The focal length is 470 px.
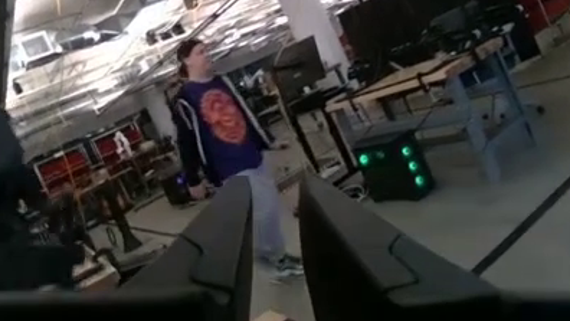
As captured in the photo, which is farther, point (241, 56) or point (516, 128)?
point (241, 56)

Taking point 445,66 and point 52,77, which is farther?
point 52,77

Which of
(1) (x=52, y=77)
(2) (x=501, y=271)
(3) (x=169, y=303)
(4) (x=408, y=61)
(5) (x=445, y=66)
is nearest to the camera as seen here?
(3) (x=169, y=303)

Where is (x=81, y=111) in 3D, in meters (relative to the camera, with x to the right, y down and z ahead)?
(-2.212, -0.525, 4.805)

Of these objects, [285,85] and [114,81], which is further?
[114,81]

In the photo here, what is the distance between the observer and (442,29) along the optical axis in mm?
3590

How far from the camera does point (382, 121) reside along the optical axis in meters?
3.88

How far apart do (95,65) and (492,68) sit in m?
3.78

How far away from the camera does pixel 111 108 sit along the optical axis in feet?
16.03

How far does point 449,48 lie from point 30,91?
404.1 centimetres

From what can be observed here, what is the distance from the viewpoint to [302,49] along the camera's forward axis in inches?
151.31

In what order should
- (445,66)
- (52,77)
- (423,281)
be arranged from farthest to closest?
(52,77) > (445,66) > (423,281)

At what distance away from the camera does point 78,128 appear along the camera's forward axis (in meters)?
4.79

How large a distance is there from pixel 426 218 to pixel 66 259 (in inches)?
117.30

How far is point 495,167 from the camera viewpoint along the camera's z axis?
3364 millimetres

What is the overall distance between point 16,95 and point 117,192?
1485 mm

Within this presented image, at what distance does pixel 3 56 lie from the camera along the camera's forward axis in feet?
9.97

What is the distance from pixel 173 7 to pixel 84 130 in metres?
1.66

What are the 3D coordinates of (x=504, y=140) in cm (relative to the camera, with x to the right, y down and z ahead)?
(165.9, -16.5, 379.9)

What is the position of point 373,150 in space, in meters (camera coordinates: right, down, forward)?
(0.635, -0.081, 3.536)

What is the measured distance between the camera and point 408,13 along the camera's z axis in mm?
3953

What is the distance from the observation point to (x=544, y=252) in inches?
91.36

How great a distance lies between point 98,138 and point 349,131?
2.69 meters
